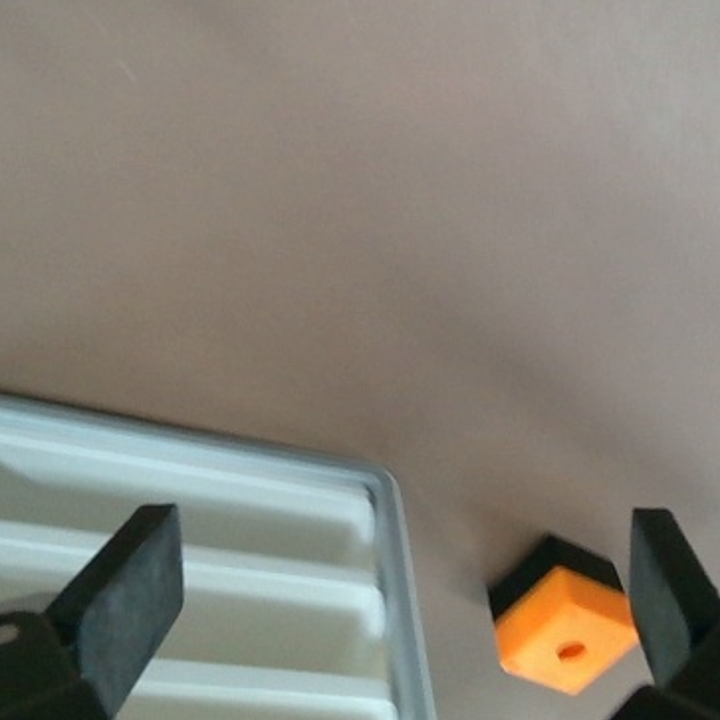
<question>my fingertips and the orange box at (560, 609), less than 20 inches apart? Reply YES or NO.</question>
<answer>YES</answer>
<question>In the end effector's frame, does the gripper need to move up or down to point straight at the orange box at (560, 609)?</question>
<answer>down</answer>
